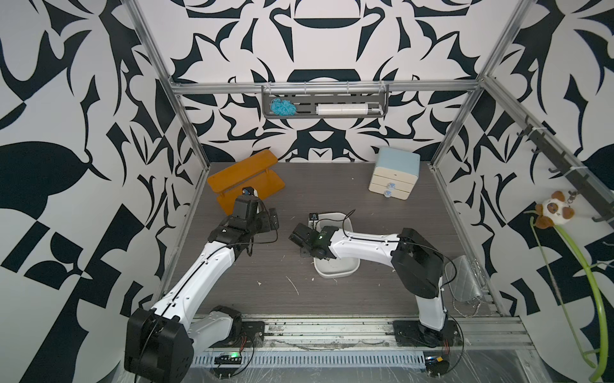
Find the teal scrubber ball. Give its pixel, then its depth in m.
(279, 106), 0.921 m
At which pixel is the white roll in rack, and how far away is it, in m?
(321, 109), 0.917 m
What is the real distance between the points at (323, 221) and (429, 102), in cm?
68.5
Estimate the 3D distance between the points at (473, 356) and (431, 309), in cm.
32.2
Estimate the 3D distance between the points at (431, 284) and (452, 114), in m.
0.850
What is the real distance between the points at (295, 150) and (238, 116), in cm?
31.4
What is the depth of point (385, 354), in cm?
71.9
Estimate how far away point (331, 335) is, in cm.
75.4
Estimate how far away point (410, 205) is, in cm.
106.0
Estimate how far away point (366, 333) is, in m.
0.760
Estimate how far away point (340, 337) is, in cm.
75.0
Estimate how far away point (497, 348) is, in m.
0.728
